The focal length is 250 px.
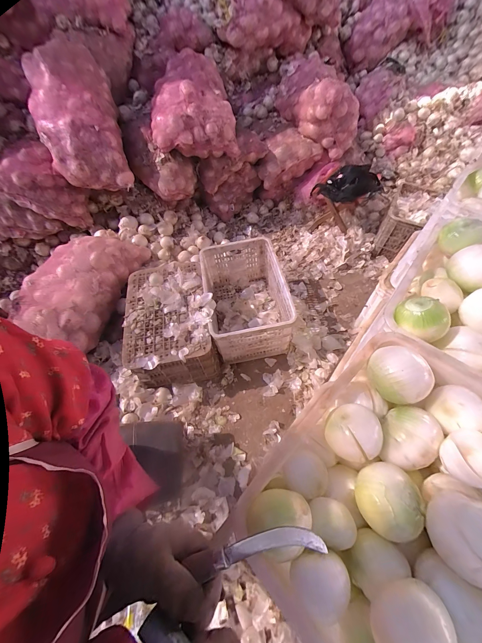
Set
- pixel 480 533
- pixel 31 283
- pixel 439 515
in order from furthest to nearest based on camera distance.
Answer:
pixel 31 283, pixel 439 515, pixel 480 533

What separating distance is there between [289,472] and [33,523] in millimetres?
262

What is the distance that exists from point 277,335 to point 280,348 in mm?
171

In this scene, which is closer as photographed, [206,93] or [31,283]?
[31,283]

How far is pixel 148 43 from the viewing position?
1.239 m

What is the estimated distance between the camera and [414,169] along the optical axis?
1773mm

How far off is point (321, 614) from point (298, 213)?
1.901 metres

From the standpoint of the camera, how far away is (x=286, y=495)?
0.291 meters

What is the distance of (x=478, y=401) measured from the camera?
33.0 centimetres

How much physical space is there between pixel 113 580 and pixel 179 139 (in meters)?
1.535

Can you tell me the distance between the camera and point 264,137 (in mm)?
1621

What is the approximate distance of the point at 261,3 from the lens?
1.676 meters

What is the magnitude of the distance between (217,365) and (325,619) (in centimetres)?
94.7

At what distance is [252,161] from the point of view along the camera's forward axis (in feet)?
5.271

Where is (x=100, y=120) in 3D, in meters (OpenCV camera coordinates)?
(-0.615, -0.878, 1.109)

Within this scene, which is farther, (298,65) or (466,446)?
(298,65)

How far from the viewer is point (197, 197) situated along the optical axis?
163.0 cm

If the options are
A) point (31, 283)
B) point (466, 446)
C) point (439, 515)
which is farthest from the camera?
point (31, 283)

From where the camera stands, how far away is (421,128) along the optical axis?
176.2 centimetres

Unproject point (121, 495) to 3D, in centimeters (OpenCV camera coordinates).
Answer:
(-12.7, 18.5, 26.9)

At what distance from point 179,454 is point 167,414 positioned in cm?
22.0

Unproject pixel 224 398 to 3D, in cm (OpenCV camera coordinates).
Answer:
(-7.4, 35.2, 115.5)
